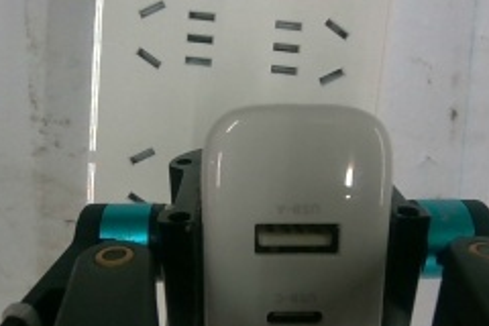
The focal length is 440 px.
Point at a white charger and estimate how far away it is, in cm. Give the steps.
Location: (296, 261)
Edges: (204, 253), (386, 253)
Size in the image = 386 - 204 = 182 px
True size ≈ 3.2 cm
Distance from the camera = focal length · true size / size in the image = 440 · 3.2 / 182 = 7.7 cm
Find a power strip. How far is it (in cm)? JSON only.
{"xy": [241, 47], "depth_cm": 12.9}
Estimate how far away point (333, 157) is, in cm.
7.4
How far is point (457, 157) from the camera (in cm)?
16.7
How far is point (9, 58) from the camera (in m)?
0.15
